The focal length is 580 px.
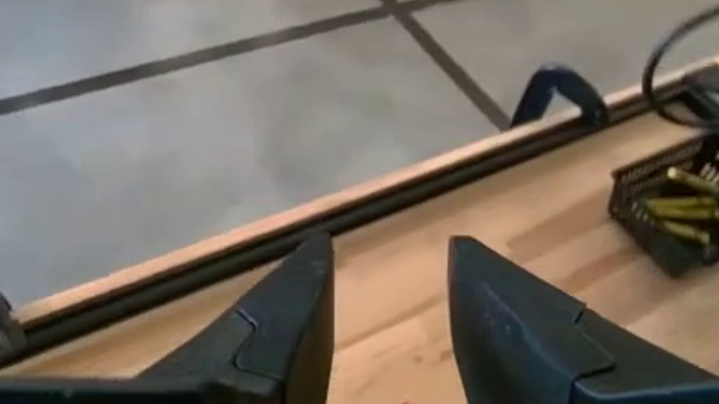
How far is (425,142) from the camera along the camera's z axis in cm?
181.7

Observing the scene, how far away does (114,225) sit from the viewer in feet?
4.949

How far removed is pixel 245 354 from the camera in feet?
0.207

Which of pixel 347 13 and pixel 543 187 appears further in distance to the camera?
pixel 347 13

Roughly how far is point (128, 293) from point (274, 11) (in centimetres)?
190.4

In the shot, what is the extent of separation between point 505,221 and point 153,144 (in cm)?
137.3

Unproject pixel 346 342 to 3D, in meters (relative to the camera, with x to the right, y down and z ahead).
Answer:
(-0.011, 0.110, 0.469)

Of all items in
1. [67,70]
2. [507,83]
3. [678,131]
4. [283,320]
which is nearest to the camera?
[283,320]

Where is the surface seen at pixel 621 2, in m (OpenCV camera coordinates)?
(1.128, -0.861, 2.478)

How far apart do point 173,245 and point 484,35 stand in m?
1.427

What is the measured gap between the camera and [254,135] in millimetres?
1759

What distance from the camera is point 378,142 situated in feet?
5.895

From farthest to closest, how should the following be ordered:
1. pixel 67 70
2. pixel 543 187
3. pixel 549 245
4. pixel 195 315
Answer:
pixel 67 70
pixel 543 187
pixel 549 245
pixel 195 315

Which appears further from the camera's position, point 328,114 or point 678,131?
point 328,114

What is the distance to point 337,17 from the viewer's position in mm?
2195

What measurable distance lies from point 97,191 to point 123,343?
4.114ft

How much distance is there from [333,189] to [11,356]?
125.6 cm

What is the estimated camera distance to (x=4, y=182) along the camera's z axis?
1554mm

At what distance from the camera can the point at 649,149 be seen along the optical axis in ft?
2.109

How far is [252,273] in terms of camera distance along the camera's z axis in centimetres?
49.7

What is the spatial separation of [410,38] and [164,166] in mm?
1042

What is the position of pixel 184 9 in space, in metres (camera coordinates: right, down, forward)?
(-0.660, -0.724, 2.129)

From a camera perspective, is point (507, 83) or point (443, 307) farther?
point (507, 83)
